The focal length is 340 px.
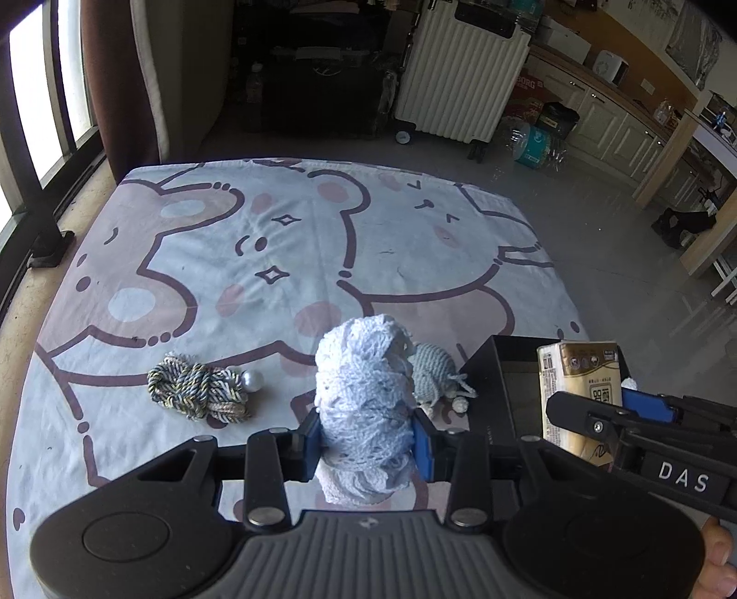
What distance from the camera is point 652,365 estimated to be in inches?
27.00

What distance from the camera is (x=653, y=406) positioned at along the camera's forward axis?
0.462 ft

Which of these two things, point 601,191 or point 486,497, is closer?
point 486,497

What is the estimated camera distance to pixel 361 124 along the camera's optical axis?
884 mm

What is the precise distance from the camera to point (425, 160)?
94.5cm

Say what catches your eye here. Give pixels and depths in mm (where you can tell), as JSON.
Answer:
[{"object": "twisted multicolour cord", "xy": [196, 390]}, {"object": "white ribbed suitcase", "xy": [461, 69], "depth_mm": 768}, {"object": "window railing", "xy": [37, 194]}, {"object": "box", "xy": [502, 369]}, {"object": "tissue pack", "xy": [576, 373], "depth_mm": 152}, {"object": "cartoon bear sheet", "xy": [277, 240], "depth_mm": 388}]

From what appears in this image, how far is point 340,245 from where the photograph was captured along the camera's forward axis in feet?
1.329

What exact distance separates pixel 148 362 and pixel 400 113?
1.007 metres

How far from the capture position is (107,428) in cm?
23.5

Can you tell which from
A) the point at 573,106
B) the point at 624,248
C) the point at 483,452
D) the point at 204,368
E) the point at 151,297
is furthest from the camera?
the point at 573,106

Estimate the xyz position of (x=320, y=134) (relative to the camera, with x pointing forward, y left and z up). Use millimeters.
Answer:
(884, 136, 595)

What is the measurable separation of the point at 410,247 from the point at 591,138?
179.8cm

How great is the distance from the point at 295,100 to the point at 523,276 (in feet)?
2.567

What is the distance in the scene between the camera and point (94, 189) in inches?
19.07

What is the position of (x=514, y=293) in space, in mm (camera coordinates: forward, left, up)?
(426, -196, 57)

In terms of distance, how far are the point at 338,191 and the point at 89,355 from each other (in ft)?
1.278

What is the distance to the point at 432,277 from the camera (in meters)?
0.405

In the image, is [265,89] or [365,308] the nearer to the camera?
[365,308]
